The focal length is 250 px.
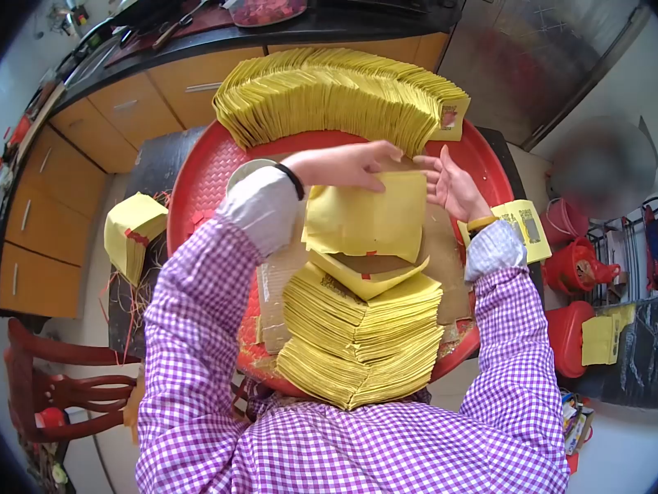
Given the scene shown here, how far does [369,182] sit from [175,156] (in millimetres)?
535

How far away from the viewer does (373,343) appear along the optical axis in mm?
304

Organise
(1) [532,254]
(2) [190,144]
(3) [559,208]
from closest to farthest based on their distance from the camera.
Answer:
(1) [532,254] < (2) [190,144] < (3) [559,208]

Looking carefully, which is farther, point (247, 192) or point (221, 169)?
point (221, 169)

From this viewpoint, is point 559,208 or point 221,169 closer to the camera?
point 221,169

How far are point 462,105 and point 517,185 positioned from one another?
0.864 feet

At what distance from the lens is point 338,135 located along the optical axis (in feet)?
1.78

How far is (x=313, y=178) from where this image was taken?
290 mm

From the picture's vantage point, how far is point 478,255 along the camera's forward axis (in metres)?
0.34

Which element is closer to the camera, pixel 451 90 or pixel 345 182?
pixel 345 182

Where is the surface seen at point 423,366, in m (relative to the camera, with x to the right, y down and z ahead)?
(0.122, 0.156, 0.288)

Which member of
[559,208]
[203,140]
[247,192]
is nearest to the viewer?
[247,192]

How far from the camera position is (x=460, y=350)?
0.41m

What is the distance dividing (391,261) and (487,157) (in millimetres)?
374

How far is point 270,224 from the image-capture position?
0.29 metres

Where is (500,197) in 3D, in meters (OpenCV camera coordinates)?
(0.405, -0.117, 0.494)

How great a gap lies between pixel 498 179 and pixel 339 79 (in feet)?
1.40

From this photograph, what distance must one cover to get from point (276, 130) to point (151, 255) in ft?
1.31

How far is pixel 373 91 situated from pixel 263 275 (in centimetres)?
41.0

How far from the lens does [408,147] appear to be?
0.50 metres

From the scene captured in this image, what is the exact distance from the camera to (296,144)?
53.8cm

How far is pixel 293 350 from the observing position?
0.30 metres

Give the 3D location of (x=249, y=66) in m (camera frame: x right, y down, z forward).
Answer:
(-0.180, -0.390, 0.431)
